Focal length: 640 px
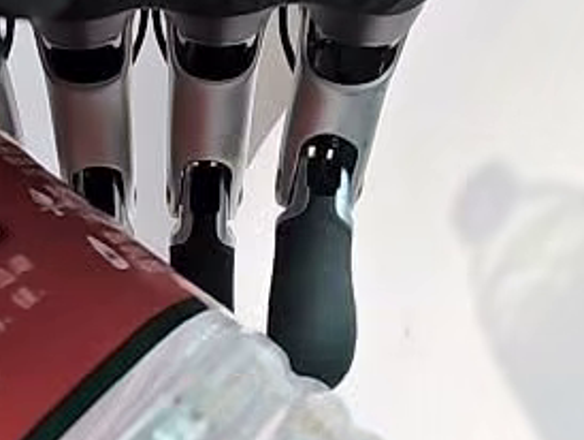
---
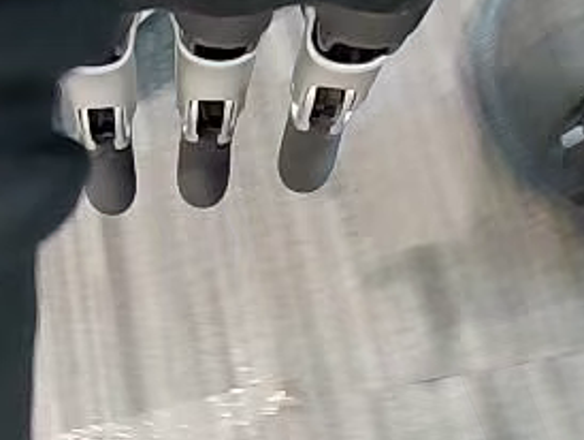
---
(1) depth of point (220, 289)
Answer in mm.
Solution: 734
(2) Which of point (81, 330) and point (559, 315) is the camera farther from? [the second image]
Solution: point (81, 330)
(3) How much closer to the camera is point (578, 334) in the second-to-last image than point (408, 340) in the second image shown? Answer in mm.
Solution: 404
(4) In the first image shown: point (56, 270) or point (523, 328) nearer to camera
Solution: point (56, 270)
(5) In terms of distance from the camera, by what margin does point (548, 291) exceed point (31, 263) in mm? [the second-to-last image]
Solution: 182
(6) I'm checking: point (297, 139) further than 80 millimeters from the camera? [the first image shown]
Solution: yes
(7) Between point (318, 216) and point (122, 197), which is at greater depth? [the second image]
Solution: point (318, 216)
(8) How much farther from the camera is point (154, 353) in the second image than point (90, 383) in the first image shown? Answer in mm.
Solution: 695
